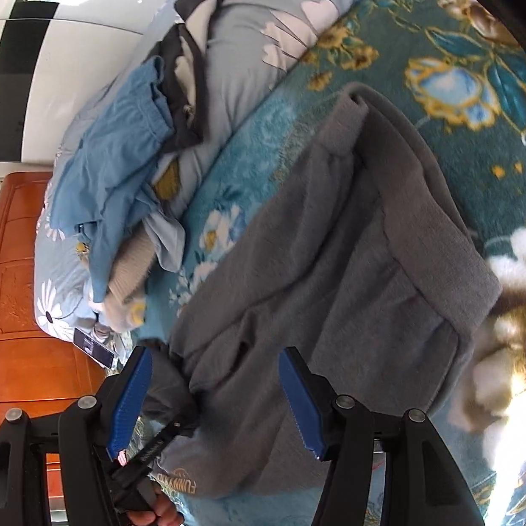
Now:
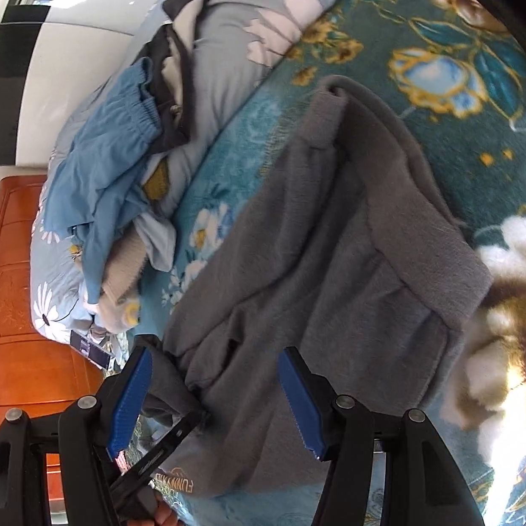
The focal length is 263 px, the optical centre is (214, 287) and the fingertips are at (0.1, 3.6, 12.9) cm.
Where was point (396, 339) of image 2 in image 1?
[409, 345]
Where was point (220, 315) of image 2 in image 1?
[231, 318]
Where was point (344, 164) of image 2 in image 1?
[360, 171]
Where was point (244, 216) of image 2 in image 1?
[258, 220]
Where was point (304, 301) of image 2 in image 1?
[318, 305]
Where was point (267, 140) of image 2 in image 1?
[281, 144]
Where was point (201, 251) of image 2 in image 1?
[212, 253]
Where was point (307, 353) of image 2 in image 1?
[321, 357]
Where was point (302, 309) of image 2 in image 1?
[315, 314]
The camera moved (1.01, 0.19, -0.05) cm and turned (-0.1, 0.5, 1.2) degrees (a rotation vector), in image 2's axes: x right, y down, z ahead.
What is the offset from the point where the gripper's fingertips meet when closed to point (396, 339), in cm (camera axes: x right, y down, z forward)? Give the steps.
In image 1: (409, 345)
Lens distortion: too large to triangulate
Estimated depth ≈ 11.9 cm
Right of the camera ≈ 10.2 cm
Down from the camera ≈ 2.9 cm
Offset = (right, down, depth) - fingertips = (10.2, 2.9, 11.9) - (0.1, 3.6, 12.9) = (10.1, -0.7, -1.0) cm
Would the fingertips close on that exact spot? no
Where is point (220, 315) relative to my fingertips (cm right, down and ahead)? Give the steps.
In image 1: (231, 318)
Lens distortion: small
Corrected for the turn = (231, 318) rotated by (0.1, -0.5, -1.2) degrees = (229, 317)
Shift in x = 229 - 220 = 9 px, too small to triangulate
Estimated depth ≈ 27.6 cm
Right of the camera = (x - centre x) * depth / focal length = (220 - 214) * 27.6 / 263 = 0.6 cm
Down from the camera = (y - centre y) * depth / focal length = (315 - 287) * 27.6 / 263 = 2.9 cm
Offset = (right, down, depth) - fingertips = (0.6, 2.9, 27.6) - (0.1, 3.6, 12.9) = (0.5, -0.7, 14.7) cm
Would the fingertips close on that exact spot? no
